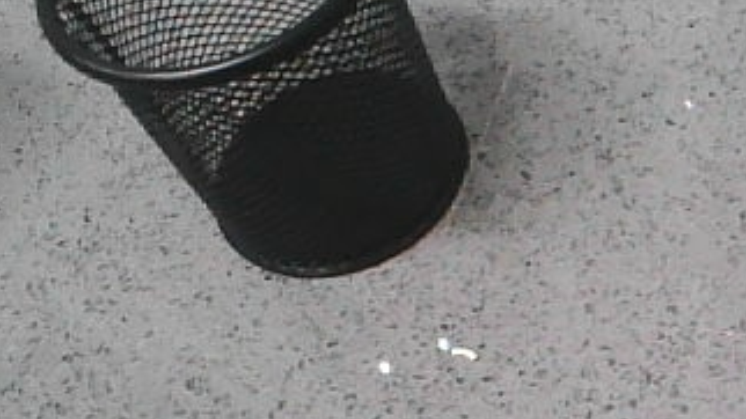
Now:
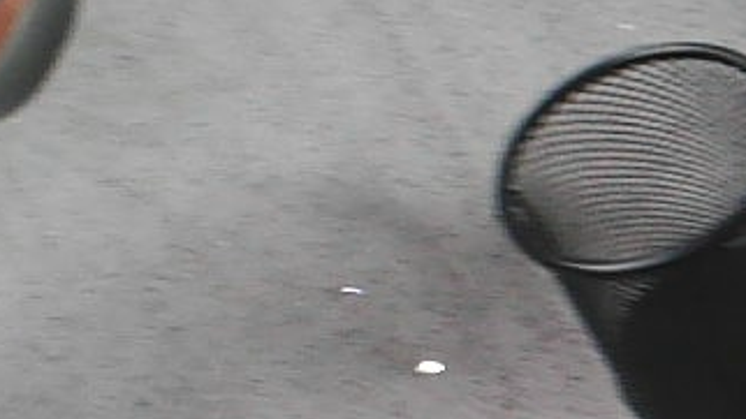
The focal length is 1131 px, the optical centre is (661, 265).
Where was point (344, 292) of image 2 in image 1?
out of view
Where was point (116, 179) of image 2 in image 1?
out of view
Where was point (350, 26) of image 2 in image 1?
out of view
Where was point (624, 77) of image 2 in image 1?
out of view
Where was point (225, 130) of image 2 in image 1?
out of view
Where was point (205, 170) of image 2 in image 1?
out of view
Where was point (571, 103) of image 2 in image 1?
out of view
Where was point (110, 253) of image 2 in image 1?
out of view
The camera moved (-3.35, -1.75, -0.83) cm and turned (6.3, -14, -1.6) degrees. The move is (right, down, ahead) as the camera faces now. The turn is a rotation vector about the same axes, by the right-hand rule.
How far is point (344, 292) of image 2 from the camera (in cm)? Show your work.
In image 1: out of view, so can't triangulate
Depth ≈ 46.2 cm
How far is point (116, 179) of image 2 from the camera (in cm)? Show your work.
In image 1: out of view, so can't triangulate
Depth ≈ 56.5 cm
